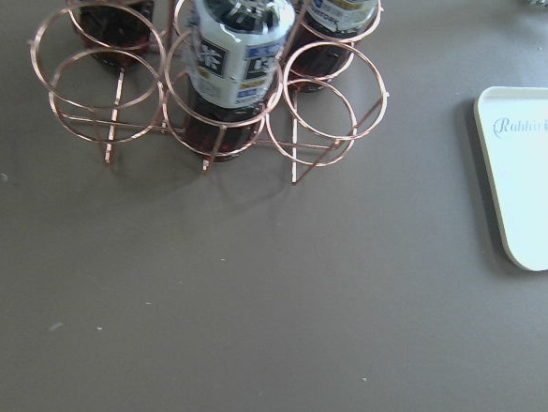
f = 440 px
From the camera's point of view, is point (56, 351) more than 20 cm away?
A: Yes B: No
A

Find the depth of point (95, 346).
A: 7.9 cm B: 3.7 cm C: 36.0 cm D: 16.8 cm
C

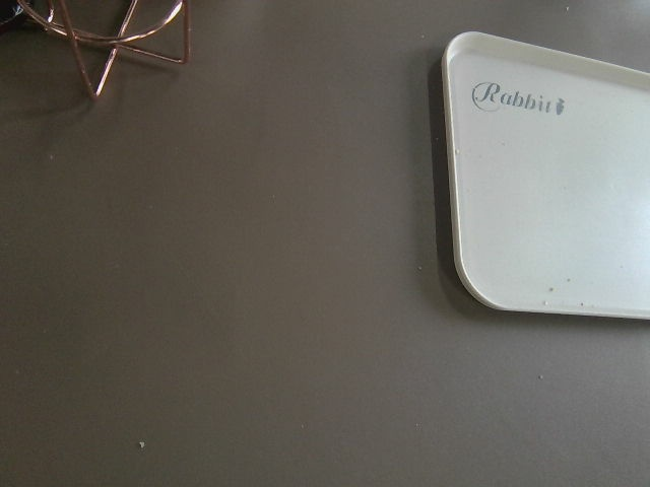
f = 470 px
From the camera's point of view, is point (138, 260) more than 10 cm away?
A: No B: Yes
B

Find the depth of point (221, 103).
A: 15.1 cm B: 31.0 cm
B

